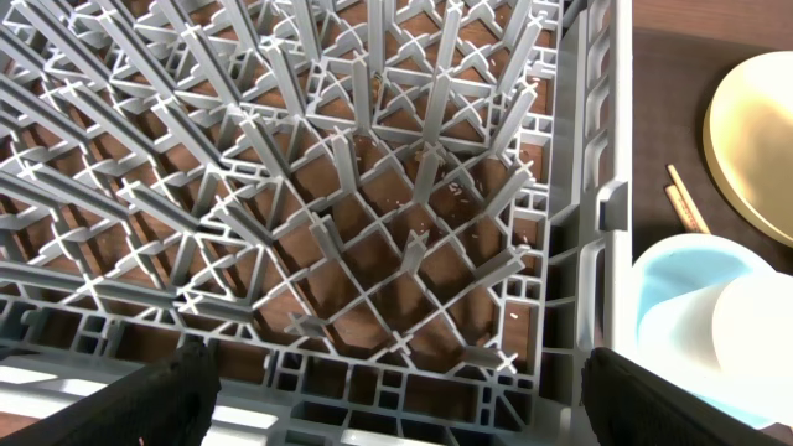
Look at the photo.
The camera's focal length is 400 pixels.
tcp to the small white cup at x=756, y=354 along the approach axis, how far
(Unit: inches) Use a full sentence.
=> Measured along the approach axis, the fingertips are short of the small white cup at x=756, y=354 by 3.2 inches.
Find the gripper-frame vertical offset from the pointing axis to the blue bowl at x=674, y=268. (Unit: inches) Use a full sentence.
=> The TCP, moving up or down in gripper coordinates to center on the blue bowl at x=674, y=268, needs to go 3.1 inches down.
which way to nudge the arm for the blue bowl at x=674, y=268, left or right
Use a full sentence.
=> Aligning the TCP with the blue bowl at x=674, y=268 requires a shift to the right.
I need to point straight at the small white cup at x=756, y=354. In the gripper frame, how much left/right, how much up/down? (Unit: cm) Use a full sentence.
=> The in-plane displacement from the gripper axis to the small white cup at x=756, y=354 amounts to 18.1 centimeters right and 7.6 centimeters down.
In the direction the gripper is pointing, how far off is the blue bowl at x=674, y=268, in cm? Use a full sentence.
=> Only counting the approach direction, the blue bowl at x=674, y=268 is forward of the fingertip plane by 16.7 centimeters.
